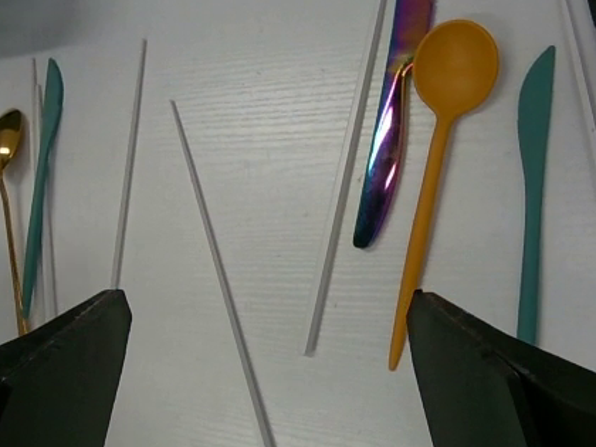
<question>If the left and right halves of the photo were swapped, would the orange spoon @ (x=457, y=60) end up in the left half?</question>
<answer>yes</answer>
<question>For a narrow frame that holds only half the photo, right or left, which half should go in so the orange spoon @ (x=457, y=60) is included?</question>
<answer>right</answer>
